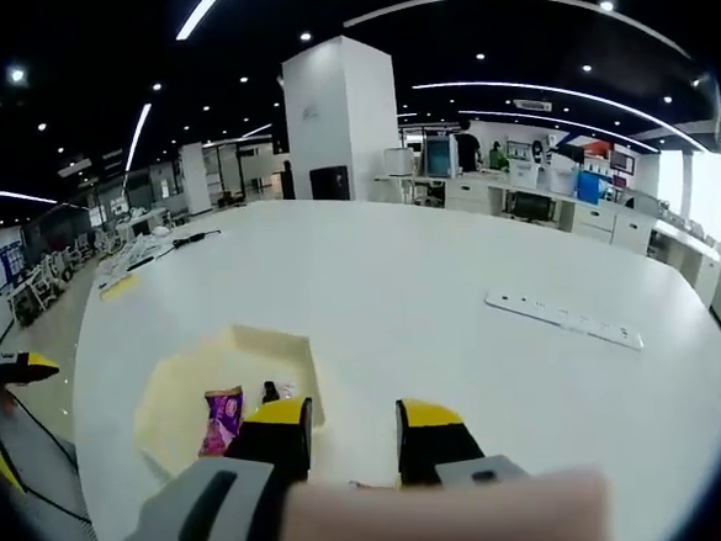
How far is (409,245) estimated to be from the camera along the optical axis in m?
0.600

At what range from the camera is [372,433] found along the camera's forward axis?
18.9 cm

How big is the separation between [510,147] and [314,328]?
688.2 centimetres

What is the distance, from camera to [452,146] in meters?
1.967

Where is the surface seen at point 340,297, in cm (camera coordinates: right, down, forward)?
(-3.1, 4.2, 40.4)

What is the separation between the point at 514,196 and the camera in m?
2.601

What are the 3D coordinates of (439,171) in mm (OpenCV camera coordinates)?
(722, -910, 2192)

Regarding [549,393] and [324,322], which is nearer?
[549,393]

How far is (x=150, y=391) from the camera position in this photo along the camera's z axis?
185 mm

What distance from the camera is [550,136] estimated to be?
4.511 m

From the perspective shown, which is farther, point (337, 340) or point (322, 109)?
point (322, 109)

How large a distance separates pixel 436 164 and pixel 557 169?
1121mm

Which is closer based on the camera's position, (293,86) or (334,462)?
(334,462)

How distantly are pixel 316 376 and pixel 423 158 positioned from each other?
8.164 feet

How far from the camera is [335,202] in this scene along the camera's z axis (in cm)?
122.2

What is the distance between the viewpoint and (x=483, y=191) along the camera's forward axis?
1957 millimetres

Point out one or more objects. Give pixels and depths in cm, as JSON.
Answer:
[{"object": "purple packet", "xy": [222, 422], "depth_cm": 17.3}, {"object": "tray", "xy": [179, 403], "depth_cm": 20.1}, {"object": "white power strip", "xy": [563, 319], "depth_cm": 29.2}]

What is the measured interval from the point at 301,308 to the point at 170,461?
0.925 ft
